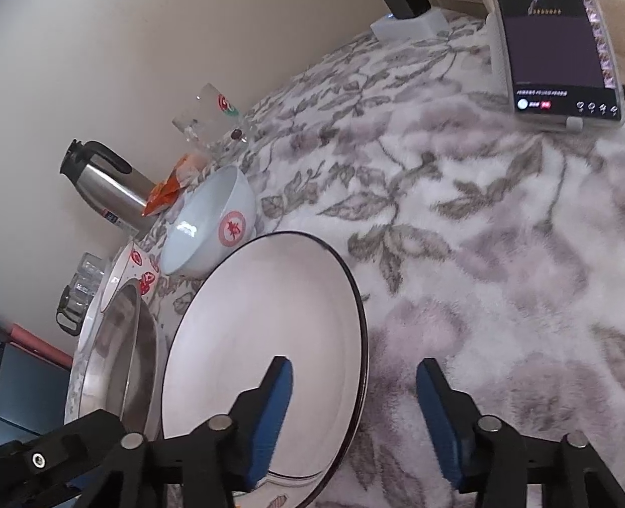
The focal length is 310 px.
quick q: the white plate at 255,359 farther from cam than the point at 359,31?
no
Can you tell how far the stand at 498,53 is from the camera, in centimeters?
Roughly 14.6 centimeters from the viewpoint.
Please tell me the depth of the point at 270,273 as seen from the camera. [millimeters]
It's roughly 212 millimeters from the lens.
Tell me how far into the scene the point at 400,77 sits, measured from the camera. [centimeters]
The camera is 27.8 centimeters from the point at 400,77.
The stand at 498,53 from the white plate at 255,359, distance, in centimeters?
They're about 26.5 centimeters apart.
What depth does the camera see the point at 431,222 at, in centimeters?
About 16.3 centimeters.
